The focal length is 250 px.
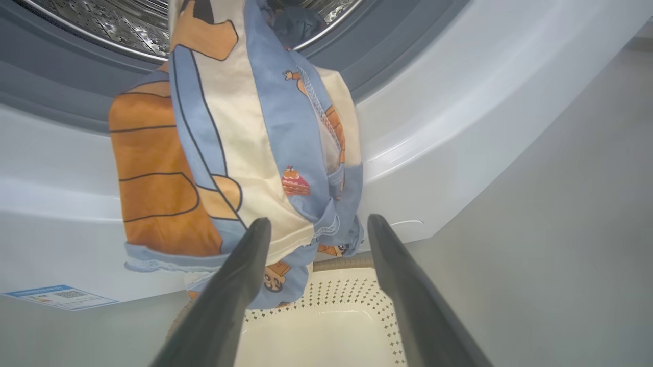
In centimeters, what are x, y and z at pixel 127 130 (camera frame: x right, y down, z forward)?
(-12.4, -4.0, 15.2)

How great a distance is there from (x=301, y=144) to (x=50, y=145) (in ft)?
0.563

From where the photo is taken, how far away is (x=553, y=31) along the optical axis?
0.160 metres

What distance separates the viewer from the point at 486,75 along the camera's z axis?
0.614ft

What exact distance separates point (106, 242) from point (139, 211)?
0.124 metres

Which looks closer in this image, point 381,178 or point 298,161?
point 298,161

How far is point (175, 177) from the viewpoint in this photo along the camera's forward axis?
0.164 metres

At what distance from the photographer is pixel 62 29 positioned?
6.61 inches

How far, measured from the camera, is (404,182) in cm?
26.0

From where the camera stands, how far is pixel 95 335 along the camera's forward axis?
37.1 cm

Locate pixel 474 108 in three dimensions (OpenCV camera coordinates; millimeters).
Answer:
(122, -70, 203)

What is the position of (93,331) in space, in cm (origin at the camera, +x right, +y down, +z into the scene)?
(-36.7, 21.7, 37.3)

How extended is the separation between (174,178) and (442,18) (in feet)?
0.640

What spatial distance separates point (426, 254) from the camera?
46.7cm

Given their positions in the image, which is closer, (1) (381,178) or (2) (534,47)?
(2) (534,47)

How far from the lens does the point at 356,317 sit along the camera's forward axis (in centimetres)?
37.7

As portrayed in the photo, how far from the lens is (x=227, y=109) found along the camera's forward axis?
0.155 m

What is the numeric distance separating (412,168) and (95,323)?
52.5cm

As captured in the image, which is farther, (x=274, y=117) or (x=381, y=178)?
(x=381, y=178)

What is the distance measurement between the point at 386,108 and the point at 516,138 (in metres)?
0.141

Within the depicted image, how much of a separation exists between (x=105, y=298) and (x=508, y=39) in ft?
1.855
